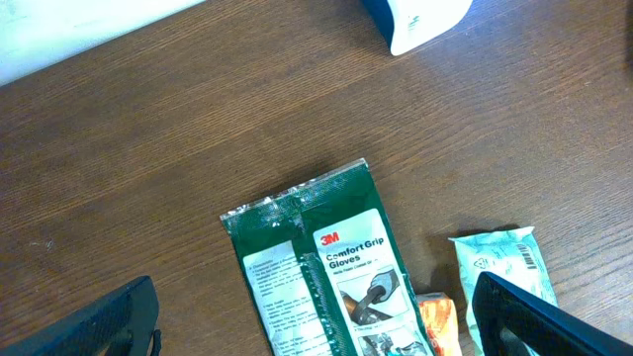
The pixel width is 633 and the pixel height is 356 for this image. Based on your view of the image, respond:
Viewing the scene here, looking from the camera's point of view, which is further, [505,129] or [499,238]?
[505,129]

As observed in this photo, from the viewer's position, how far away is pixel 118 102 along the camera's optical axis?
1.050ft

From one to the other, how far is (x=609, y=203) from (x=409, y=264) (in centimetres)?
20.4

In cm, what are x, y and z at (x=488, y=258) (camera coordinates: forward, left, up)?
(27.0, -14.4, -6.8)

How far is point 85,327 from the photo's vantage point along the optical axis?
6.6 cm

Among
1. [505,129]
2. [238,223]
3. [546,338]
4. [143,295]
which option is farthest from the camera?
[505,129]

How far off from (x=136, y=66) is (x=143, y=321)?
1.030ft

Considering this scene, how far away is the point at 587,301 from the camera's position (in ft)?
0.966

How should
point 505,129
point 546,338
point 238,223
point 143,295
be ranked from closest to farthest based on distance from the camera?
1. point 546,338
2. point 143,295
3. point 238,223
4. point 505,129

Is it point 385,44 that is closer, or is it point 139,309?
point 139,309

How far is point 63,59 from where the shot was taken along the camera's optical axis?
1.070 ft

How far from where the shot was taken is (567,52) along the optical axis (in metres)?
0.328

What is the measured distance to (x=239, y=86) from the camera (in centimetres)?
32.2

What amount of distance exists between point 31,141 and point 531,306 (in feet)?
1.365

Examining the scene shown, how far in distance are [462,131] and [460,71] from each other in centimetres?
6.2

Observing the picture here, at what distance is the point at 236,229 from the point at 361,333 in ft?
0.456

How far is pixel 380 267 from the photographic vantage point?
26.5cm

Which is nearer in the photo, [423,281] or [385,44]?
[423,281]

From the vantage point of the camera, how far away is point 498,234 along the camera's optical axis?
295 millimetres

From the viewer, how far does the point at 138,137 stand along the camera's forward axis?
315mm

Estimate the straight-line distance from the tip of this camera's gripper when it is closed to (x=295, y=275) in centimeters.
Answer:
18.9

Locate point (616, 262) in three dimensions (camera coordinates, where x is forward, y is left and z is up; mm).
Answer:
(299, -282, -79)

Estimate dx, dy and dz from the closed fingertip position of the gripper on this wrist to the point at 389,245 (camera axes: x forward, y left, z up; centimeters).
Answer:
(17.2, -6.1, -2.2)

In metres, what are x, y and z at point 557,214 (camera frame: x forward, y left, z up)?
(0.305, -0.230, -0.034)

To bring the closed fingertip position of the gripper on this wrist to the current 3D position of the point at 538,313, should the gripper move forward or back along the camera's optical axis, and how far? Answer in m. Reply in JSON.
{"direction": "back", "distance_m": 0.028}

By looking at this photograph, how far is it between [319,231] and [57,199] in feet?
0.839

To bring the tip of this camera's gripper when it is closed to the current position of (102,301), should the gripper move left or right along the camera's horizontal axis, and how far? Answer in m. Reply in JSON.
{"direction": "left", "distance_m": 0.050}
